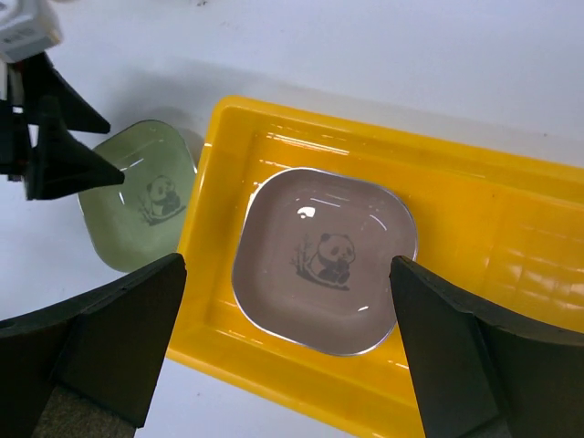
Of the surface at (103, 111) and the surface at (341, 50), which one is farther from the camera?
the surface at (103, 111)

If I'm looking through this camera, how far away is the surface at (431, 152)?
285 millimetres

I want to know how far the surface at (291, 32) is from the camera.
367 millimetres

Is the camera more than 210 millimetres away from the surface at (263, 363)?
yes

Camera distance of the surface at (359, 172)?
346 millimetres

